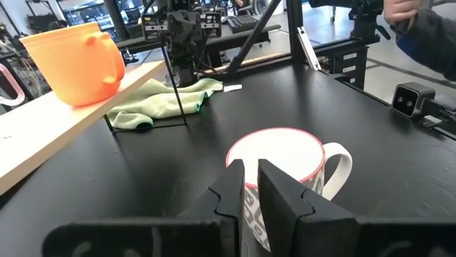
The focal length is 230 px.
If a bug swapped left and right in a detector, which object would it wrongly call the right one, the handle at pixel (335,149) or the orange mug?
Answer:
the orange mug
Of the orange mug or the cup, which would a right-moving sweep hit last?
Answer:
the cup
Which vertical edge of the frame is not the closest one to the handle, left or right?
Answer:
left
